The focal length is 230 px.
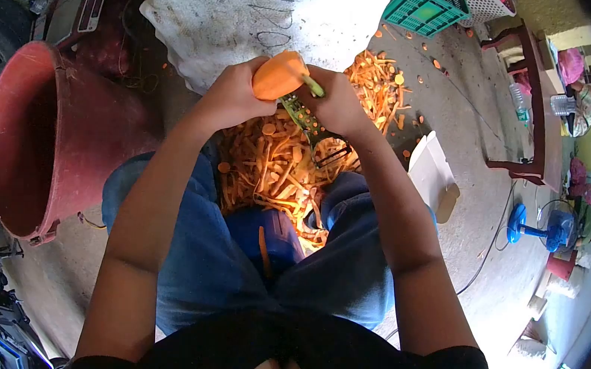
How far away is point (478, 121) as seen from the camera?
2.996 ft

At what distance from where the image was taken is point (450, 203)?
2.827 feet

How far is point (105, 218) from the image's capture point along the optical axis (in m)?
0.253

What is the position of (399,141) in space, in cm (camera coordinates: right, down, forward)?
(42.2, -16.9, 85.2)

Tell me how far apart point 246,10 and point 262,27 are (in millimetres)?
38

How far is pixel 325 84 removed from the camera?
0.826 feet

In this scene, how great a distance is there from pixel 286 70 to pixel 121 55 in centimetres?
79.4

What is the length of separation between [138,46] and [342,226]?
0.940m

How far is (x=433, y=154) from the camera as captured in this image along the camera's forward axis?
2.850 feet

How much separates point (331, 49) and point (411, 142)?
0.623m

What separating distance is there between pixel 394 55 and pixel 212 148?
830mm

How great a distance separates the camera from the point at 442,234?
95.2 cm

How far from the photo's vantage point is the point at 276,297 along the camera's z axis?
40.2cm

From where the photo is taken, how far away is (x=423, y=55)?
2.705ft

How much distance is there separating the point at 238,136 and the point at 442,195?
2.946 ft

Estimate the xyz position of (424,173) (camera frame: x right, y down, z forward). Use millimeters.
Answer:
(539, -44, 849)

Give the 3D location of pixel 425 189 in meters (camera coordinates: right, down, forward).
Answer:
(0.541, 0.022, 0.847)

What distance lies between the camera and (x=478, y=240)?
0.992m
